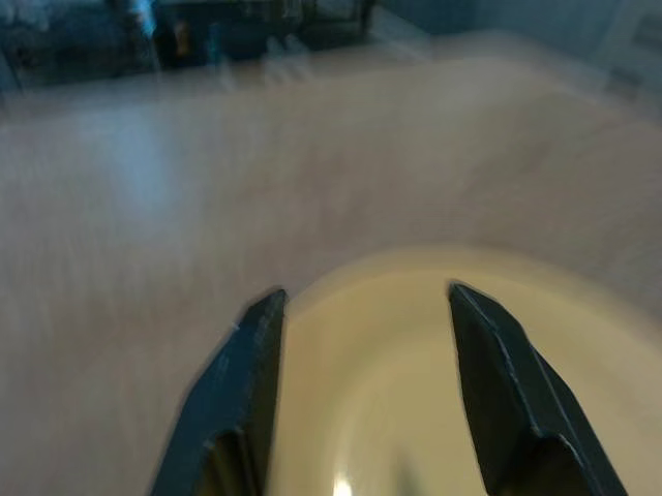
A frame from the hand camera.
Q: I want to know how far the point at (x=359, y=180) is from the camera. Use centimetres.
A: About 28.0 cm.
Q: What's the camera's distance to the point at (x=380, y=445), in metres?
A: Around 0.145 m.
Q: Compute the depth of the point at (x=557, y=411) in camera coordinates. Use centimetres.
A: Depth: 6.8 cm.
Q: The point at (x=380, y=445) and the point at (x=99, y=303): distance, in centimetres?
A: I get 13.9 cm.
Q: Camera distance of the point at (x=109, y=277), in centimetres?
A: I'd estimate 20.4 cm.
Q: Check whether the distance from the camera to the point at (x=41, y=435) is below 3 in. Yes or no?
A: no
